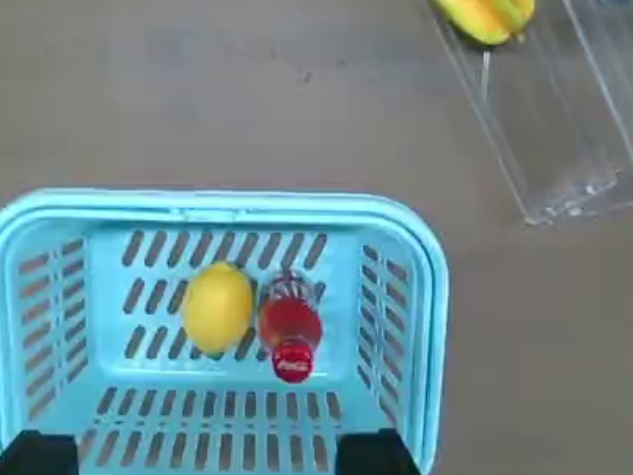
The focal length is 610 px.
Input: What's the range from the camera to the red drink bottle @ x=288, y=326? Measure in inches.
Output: Around 17.4 inches
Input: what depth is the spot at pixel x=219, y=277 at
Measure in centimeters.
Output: Around 53.0 centimeters
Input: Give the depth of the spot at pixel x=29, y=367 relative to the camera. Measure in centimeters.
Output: Around 44.4 centimeters
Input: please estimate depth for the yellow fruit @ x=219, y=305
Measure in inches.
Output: Around 20.7 inches
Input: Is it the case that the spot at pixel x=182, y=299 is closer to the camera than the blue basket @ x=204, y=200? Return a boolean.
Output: False
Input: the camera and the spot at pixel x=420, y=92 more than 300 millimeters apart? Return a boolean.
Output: True
